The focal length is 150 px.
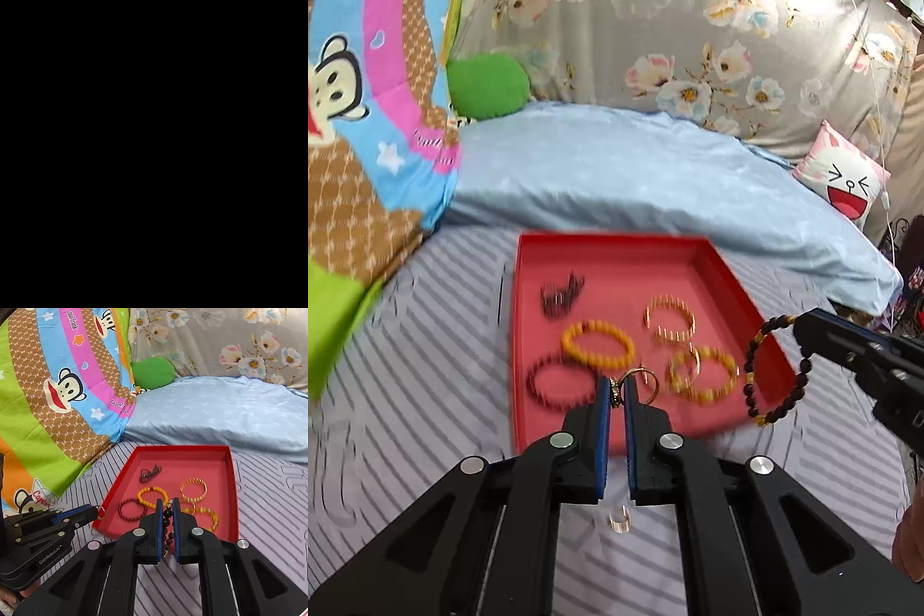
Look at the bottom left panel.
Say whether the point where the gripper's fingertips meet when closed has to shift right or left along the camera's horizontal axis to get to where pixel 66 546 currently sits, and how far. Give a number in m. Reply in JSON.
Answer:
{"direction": "left", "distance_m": 0.089}

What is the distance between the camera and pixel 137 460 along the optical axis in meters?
0.399

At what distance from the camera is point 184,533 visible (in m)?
0.078

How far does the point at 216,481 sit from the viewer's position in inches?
11.84

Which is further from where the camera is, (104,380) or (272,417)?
(104,380)

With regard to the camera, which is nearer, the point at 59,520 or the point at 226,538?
the point at 59,520

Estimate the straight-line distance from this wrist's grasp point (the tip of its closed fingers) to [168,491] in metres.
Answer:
0.189

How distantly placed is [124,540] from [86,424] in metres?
0.531

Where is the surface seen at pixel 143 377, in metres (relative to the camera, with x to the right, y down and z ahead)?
(-0.089, -0.607, 0.925)

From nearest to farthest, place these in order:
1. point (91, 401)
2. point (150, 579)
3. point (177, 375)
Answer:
point (150, 579)
point (91, 401)
point (177, 375)

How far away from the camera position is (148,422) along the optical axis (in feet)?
1.727

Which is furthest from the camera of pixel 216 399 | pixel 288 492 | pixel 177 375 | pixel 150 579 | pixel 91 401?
pixel 177 375

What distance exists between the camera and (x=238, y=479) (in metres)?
0.287

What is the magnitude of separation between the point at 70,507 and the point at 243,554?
0.404 metres

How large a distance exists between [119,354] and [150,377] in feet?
1.040

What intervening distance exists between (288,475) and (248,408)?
354 millimetres

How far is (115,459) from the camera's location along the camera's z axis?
0.463m

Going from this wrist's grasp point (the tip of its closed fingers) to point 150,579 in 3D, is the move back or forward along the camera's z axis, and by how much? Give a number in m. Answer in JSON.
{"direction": "forward", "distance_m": 0.053}

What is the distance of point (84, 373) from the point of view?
52.6 cm

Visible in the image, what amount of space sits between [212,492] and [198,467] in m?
0.082

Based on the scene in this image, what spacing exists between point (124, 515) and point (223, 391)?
0.782 metres

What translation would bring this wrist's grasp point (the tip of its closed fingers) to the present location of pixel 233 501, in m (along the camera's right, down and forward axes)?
(0.121, 0.026, 0.089)

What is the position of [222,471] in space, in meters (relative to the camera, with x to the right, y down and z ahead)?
(0.159, 0.021, 0.317)

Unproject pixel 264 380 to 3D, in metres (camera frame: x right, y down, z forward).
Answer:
(0.807, -0.637, 0.741)

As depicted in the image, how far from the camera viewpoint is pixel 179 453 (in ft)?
1.201

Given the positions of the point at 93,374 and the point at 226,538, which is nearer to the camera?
the point at 226,538

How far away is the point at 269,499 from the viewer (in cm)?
22.4
